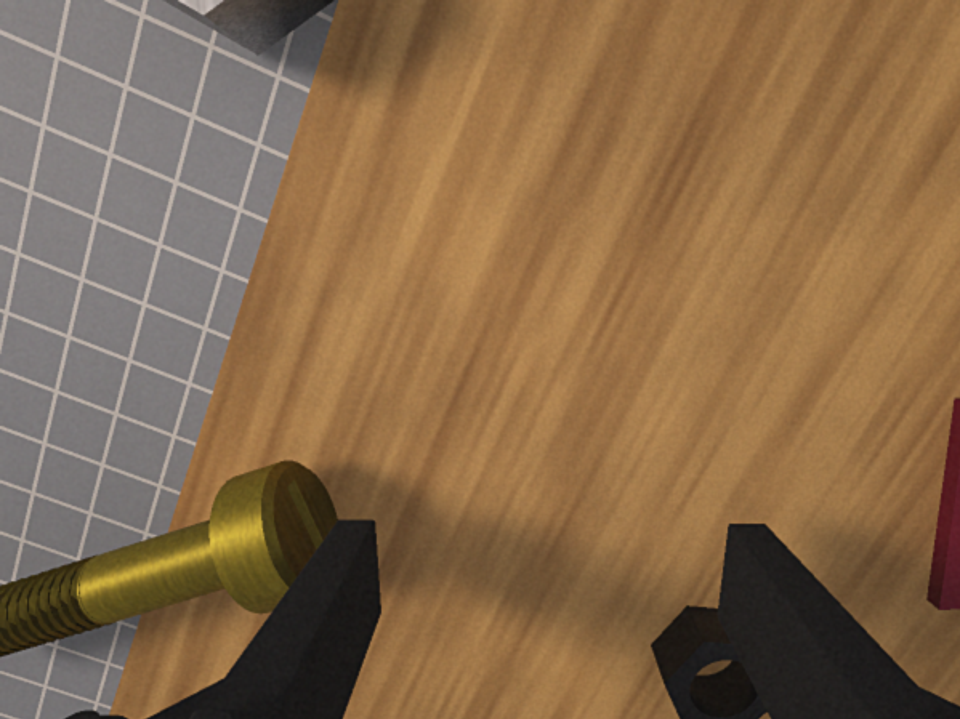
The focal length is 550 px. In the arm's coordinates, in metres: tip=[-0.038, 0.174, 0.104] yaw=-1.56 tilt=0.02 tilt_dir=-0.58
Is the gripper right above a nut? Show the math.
Nut: at (715, 692)
Where the gripper would land: (544, 518)
Offset right in the picture ~ 0.046 m
Offset up in the picture ~ -0.045 m
Picture right, in the arm's axes = (cos(yaw), sin(yaw)) = (cos(-1.56), sin(-1.56)) = (0.011, -1.000)
Picture up, in the arm's axes = (-sin(yaw), cos(yaw)) = (1.000, 0.011)
Move = offset right * picture right + offset up * picture up = 0.046 * (0.011, -1.000) + (-0.045) * (1.000, 0.011) = (-0.044, -0.046) m
Goal = tip + move = (-0.038, 0.174) + (-0.044, -0.046) = (-0.082, 0.128) m
Length of the move = sqrt((-0.044)**2 + (-0.046)**2) = 0.064 m
Lined up (within 0.02 m)? 0.064 >= 0.02, so no
